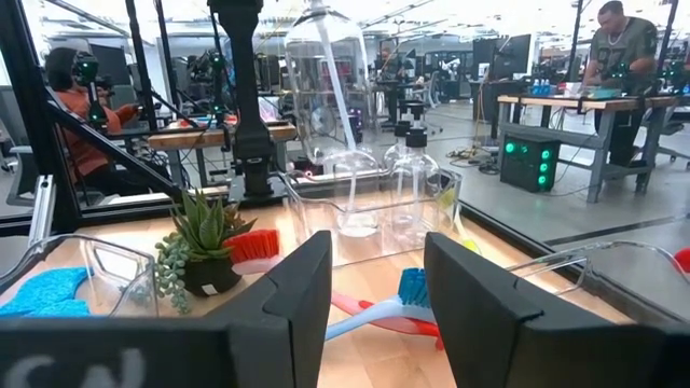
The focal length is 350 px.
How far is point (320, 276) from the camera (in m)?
0.08
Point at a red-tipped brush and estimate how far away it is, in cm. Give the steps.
Pixel: (254, 253)
Edge pixels: (231, 255), (278, 249)
Size in pixels = sqrt((278 - 231)^2 + (255 - 249)^2) = 47 px
Real size ≈ 5.6 cm
Depth = focal length * real size / size in pixels = 350 * 5.6 / 47 = 41.7 cm
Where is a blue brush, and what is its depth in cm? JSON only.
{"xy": [405, 305], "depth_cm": 33.7}
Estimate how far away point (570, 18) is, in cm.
341.6
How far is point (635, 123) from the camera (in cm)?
289.1
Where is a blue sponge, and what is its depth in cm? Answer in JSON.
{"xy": [49, 289], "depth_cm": 43.9}
